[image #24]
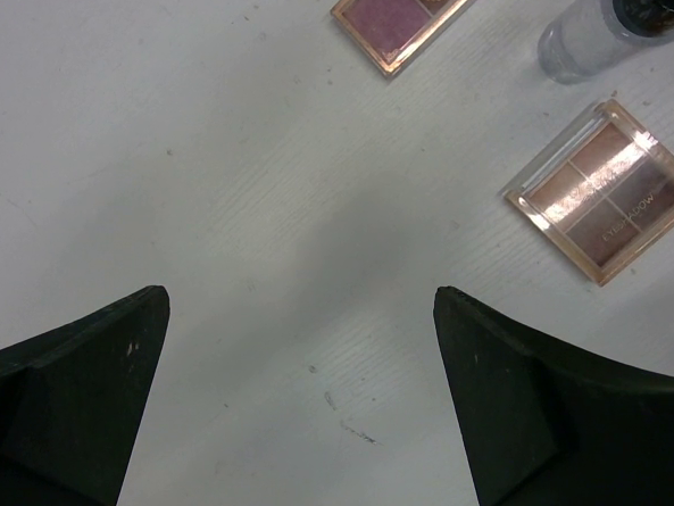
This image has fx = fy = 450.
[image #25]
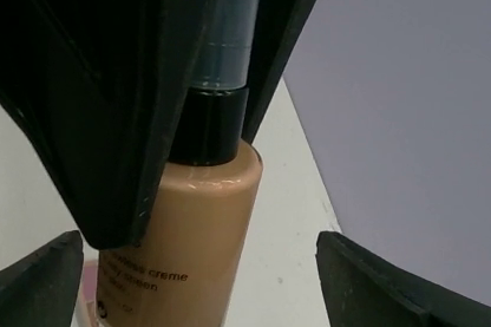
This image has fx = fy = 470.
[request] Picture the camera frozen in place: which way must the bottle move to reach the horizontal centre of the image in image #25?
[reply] right
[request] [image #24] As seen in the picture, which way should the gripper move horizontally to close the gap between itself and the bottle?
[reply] right
